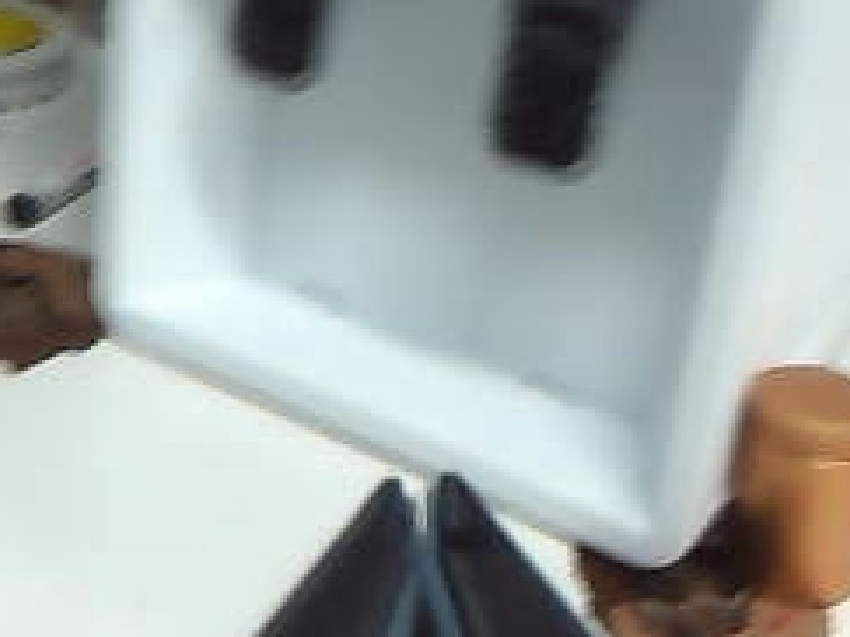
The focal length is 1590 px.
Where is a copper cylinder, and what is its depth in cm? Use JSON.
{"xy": [809, 439], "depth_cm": 50.7}
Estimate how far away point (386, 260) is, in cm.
60.5
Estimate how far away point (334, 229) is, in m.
0.613
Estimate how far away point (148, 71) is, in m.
0.586
